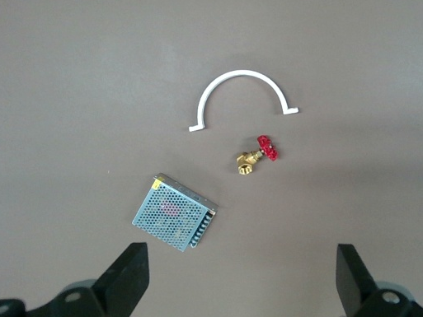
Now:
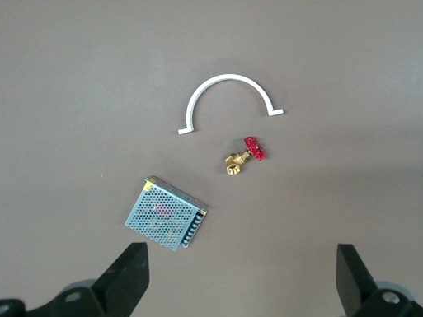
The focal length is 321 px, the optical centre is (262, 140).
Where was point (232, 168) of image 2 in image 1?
[244, 168]
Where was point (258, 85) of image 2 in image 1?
[273, 82]
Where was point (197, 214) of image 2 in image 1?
[206, 214]
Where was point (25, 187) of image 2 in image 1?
[29, 182]
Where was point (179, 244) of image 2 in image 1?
[187, 245]
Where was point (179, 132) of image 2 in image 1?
[190, 129]
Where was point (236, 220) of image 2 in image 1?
[246, 221]
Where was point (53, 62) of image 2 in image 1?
[59, 54]
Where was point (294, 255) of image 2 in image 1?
[305, 258]
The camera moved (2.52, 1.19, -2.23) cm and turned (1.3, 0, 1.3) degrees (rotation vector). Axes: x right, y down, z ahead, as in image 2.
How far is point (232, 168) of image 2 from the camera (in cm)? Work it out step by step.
Match in image 1: (244, 168)
Lens distortion: small
Without the rotation = (244, 168) rotated by (-1.3, 0, -1.3) degrees = (245, 176)
Disparity in x = 245 - 232 = 13 px
Pixels from centre = 245 - 262 = -17 px
Depth = (focal length * move right - pixels from centre * move ahead) / disparity = (321 * 2.52 - (-17) * (-2.23)) / 13 = (808.92 - 37.91) / 13 = 771.01 / 13 = 59.3 cm
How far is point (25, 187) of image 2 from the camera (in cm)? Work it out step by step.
Match in image 1: (29, 182)
Lens distortion: small
Without the rotation = (29, 182) rotated by (-1.3, 0, -1.3) degrees = (29, 195)
Disparity in y = 195 - 187 = 8 px, too small to triangulate
Depth by eye ~ 63.4 cm
